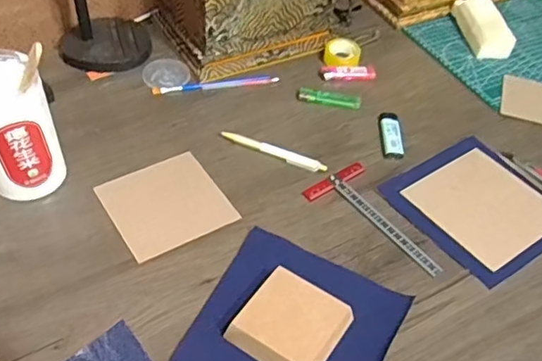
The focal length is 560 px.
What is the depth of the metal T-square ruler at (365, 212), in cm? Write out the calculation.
Edges: (309, 187), (442, 269)
True size: about 17.6 cm
Size in the image = sqrt((442 - 309)^2 + (269 - 187)^2) = 156 px
Depth = focal length * true size / size in the image = 560 * 17.6 / 156 = 63.2 cm
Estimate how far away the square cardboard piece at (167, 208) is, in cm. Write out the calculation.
Edges: (115, 228), (215, 183)
True size: about 12.4 cm
Size in the image = sqrt((215 - 115)^2 + (228 - 183)^2) = 110 px
Depth = focal length * true size / size in the image = 560 * 12.4 / 110 = 63.1 cm
